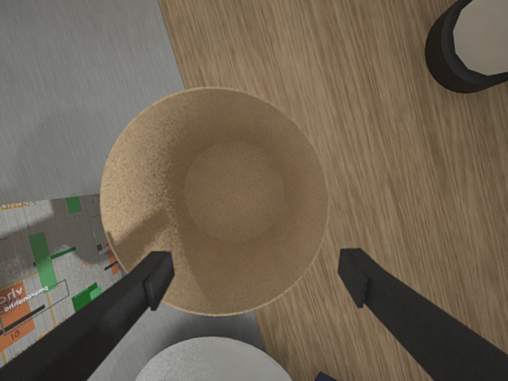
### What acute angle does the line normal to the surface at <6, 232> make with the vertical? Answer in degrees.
around 90°

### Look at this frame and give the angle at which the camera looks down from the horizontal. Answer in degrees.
around 85°

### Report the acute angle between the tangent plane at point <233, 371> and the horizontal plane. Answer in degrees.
around 0°

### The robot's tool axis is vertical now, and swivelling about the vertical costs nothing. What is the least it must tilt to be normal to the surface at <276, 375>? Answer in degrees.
around 34°

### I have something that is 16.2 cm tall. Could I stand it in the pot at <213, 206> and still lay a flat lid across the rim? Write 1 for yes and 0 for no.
0

